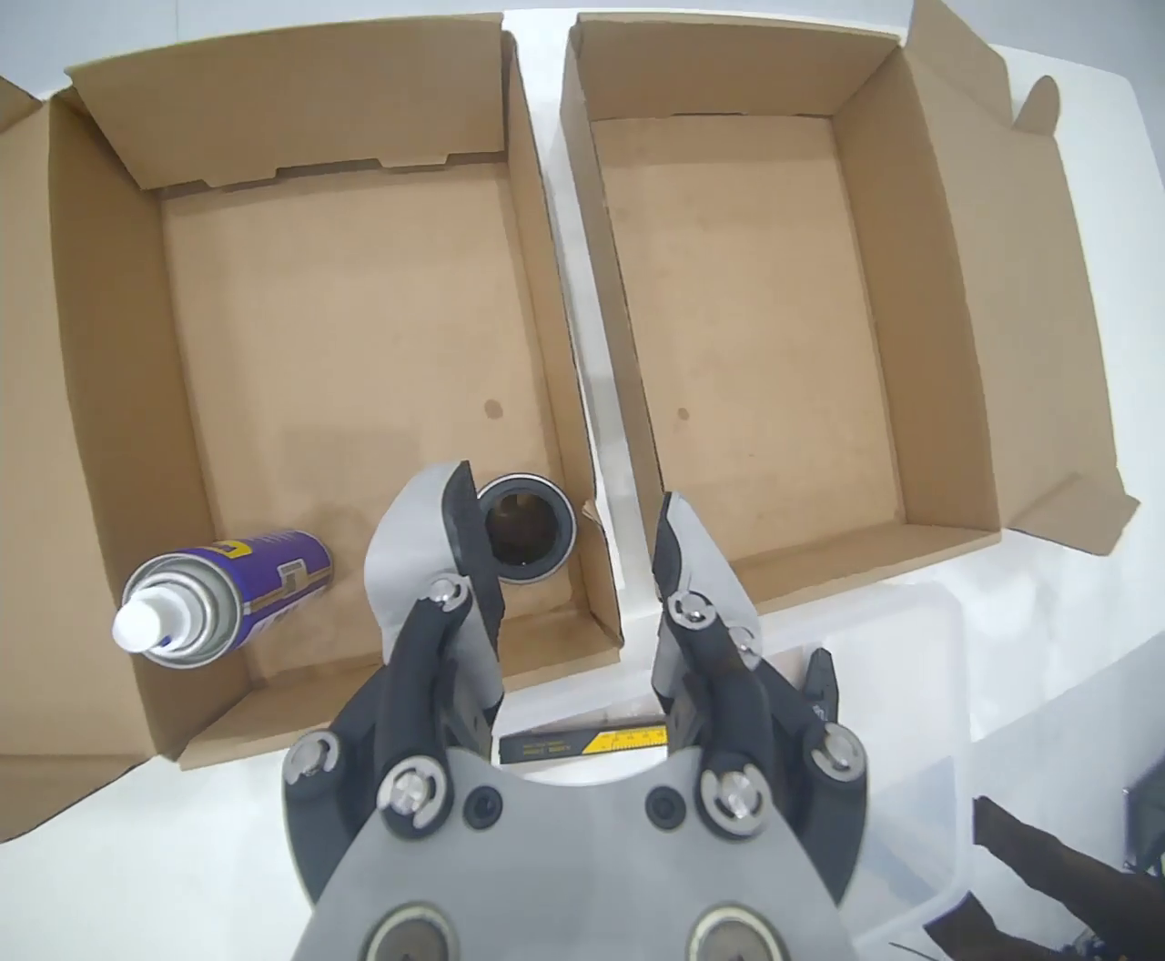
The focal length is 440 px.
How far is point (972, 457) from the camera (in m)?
0.263
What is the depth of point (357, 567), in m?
0.251
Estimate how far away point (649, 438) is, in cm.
21.7
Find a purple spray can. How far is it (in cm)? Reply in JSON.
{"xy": [192, 605], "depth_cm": 14.6}
